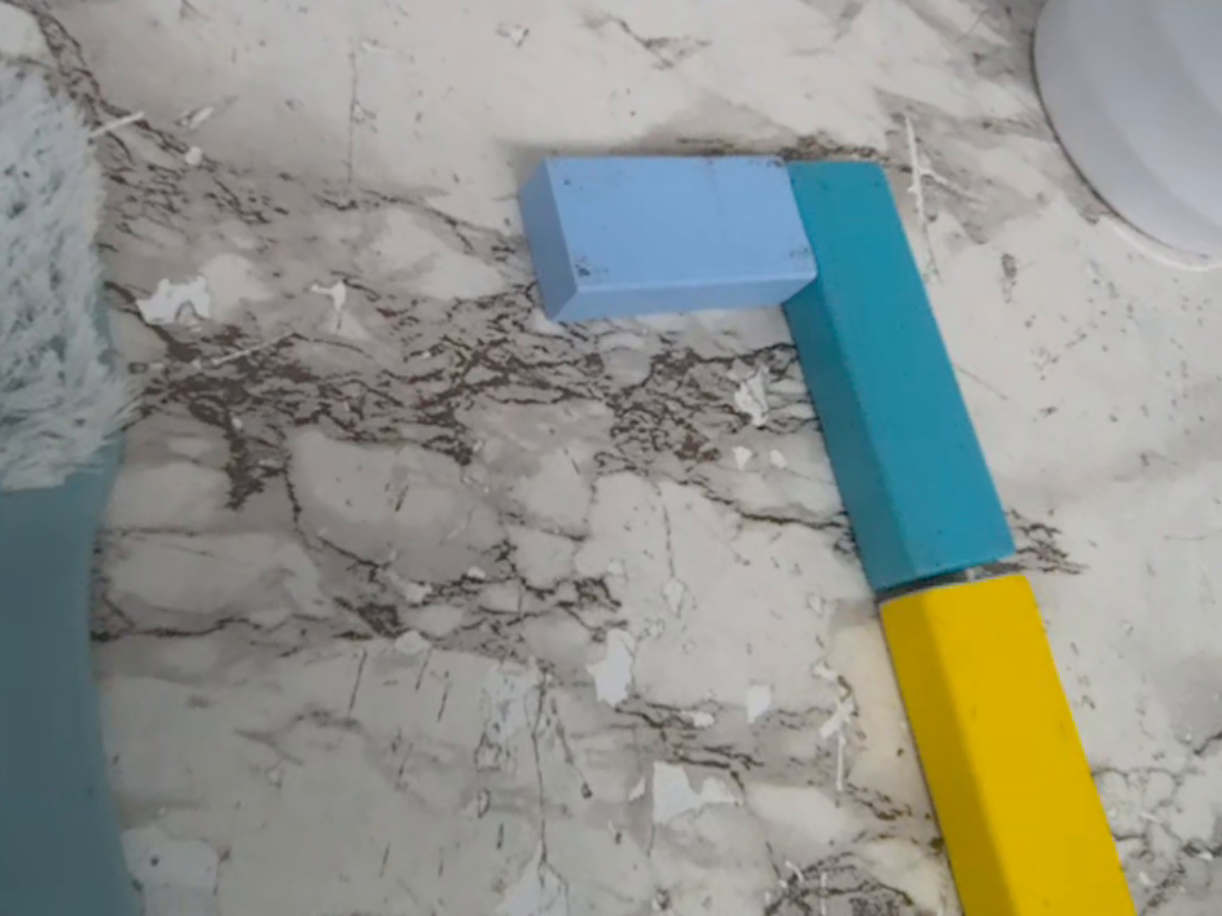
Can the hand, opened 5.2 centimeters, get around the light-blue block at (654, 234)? yes
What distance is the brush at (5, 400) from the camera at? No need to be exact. Roughly 16 centimeters from the viewpoint.
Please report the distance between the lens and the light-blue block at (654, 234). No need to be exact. Maybe 21 centimeters.
